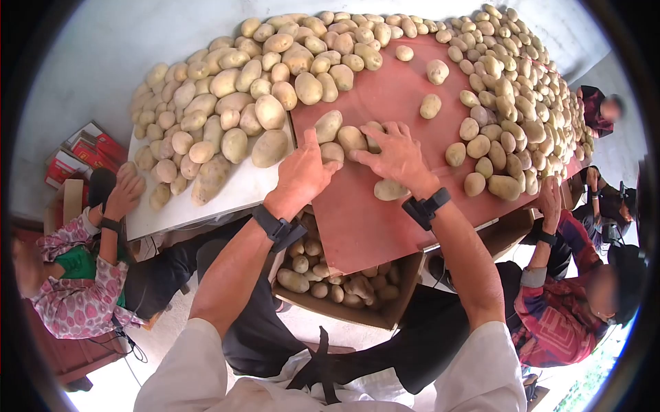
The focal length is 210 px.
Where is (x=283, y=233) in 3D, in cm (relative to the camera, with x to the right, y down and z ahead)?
(-6.8, 3.6, 30.0)

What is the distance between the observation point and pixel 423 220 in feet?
1.140

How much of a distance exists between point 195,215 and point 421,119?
1.937ft

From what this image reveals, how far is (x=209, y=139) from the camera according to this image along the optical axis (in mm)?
401

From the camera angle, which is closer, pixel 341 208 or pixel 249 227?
pixel 249 227

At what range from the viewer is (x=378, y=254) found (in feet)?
1.355

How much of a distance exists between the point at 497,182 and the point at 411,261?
1.161ft

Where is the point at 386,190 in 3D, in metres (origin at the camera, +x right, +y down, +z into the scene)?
(0.107, -0.035, 0.394)

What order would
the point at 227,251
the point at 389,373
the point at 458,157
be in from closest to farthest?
1. the point at 227,251
2. the point at 389,373
3. the point at 458,157

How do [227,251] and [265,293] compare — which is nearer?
[227,251]

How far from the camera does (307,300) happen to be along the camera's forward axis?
59.6 centimetres

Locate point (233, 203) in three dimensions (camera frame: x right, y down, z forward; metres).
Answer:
(-0.215, -0.011, 0.433)

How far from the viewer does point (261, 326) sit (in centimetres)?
35.2

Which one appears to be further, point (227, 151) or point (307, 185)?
point (227, 151)

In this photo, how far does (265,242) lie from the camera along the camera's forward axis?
0.292m

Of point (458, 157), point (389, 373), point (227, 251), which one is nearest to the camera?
point (227, 251)

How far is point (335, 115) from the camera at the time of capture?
388mm

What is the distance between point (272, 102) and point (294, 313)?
759mm

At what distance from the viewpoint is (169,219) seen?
41.7 centimetres

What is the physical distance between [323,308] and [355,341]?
13.66 inches

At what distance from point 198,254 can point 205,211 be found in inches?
4.75

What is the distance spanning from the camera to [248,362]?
0.324 meters

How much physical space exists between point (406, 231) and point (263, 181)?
327 millimetres
